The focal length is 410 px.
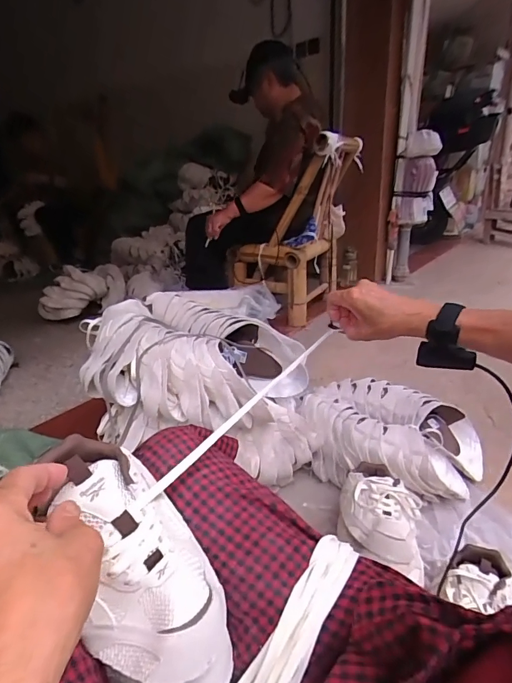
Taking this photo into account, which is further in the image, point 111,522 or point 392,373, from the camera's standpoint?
point 392,373

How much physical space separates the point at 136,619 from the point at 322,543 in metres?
0.18

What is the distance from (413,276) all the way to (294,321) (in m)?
1.00

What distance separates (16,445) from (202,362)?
1.815 ft

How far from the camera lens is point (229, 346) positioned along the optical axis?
2.886ft

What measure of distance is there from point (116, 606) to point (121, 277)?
1.85 meters

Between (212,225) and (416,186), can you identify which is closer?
(212,225)

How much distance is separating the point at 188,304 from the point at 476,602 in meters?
0.80

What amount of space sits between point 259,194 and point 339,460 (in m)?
0.93

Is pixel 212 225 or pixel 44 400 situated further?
pixel 212 225

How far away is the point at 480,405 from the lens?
1.24 meters

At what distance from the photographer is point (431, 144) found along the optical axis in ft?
6.31

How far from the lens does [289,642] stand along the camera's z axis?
33.0cm

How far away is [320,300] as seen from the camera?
183.6 centimetres

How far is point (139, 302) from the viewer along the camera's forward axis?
2.928 ft

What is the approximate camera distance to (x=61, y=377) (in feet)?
4.46

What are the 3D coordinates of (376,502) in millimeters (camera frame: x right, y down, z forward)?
(215, 288, 734)

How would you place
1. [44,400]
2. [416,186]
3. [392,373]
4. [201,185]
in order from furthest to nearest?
[201,185] > [416,186] > [392,373] > [44,400]

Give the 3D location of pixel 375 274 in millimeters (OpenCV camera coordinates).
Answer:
(629, -356, 2166)

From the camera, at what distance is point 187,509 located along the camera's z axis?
0.40 m

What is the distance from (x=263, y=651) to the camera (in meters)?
0.33

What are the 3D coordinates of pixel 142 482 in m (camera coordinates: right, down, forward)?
(-0.100, 0.124, 0.360)

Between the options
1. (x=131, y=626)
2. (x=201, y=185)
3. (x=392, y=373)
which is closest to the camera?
(x=131, y=626)
